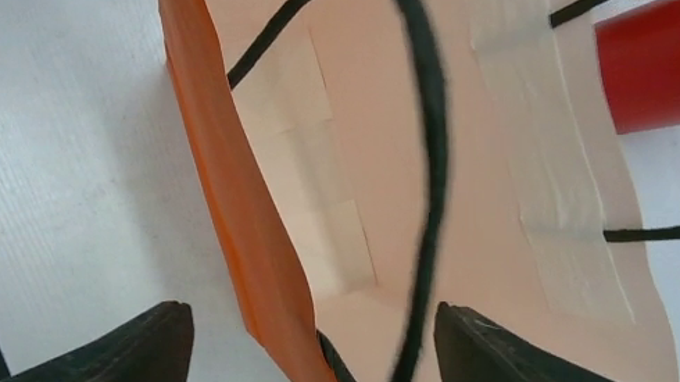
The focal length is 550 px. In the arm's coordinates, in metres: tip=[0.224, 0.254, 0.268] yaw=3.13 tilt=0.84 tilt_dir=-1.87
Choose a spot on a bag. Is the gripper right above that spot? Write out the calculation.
Bag: at (310, 160)
Where the gripper would land: (200, 223)
Gap right in the picture ≈ 0.083 m
Gap up in the picture ≈ 0.046 m
Picture right, in the arm's axes = (cos(yaw), sin(yaw)) = (cos(3.13), sin(3.13)) = (-1.000, 0.012)
Picture up, in the arm's axes = (-sin(yaw), cos(yaw)) = (-0.012, -1.000)
Move = gap right × picture right + gap up × picture up = 0.083 × (-1.000, 0.012) + 0.046 × (-0.012, -1.000) = (-0.084, -0.045) m
New position = tip + move = (0.224, 0.254) + (-0.084, -0.045) = (0.140, 0.209) m
Length of the move = √((-0.084)² + (-0.045)²) = 0.095 m
Lined up (within 0.02 m)? 0.095 ≥ 0.02, so no
